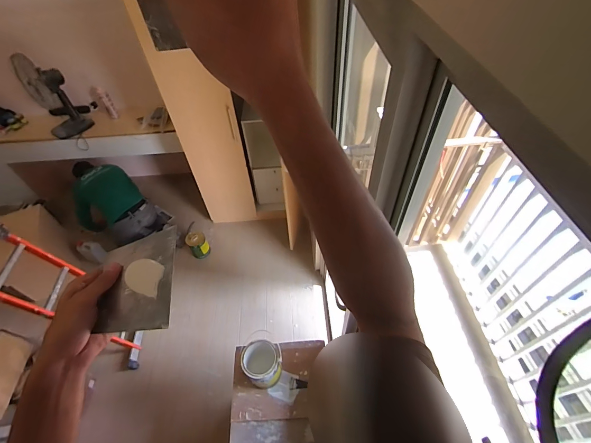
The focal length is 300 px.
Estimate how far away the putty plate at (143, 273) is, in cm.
37.1
